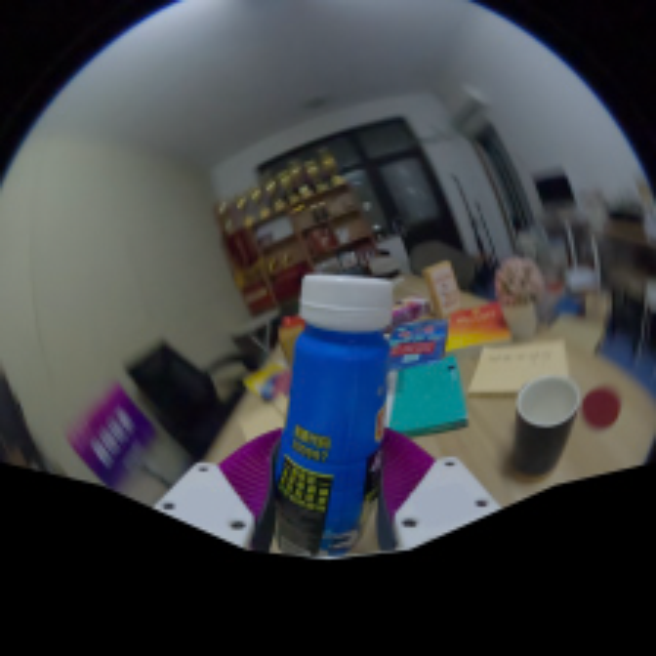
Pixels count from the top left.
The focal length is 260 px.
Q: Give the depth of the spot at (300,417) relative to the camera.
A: 9.6cm
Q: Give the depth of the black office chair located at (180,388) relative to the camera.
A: 131.3cm
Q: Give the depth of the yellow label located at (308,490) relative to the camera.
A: 9.5cm
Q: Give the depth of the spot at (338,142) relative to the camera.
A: 286.8cm
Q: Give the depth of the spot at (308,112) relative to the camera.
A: 252.5cm
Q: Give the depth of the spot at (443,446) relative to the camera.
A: 31.7cm
